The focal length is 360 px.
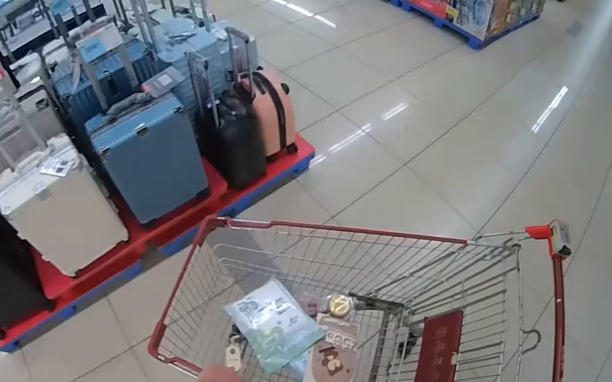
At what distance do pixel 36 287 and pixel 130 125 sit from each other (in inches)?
34.46

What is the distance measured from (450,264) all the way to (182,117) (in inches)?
38.22

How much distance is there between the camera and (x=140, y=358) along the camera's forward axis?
140.0 centimetres

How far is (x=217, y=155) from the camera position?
1.612 m

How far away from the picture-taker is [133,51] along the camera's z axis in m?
1.247

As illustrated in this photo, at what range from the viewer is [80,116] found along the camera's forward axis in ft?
3.693

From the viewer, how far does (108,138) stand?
3.523ft

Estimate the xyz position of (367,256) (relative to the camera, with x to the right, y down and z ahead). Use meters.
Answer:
(0.168, 0.172, 0.947)

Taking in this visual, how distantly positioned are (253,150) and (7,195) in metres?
1.099

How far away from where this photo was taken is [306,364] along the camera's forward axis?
0.932 m

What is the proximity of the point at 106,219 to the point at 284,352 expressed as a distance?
82.5 cm

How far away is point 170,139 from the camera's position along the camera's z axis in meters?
1.191

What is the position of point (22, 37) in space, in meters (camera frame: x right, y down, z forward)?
(-2.332, -1.398, 2.193)

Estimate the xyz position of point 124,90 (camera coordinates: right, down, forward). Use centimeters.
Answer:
(-70.8, -41.6, 127.9)

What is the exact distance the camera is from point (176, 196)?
4.587ft

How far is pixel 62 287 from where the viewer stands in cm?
129.7

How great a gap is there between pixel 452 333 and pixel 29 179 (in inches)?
53.56
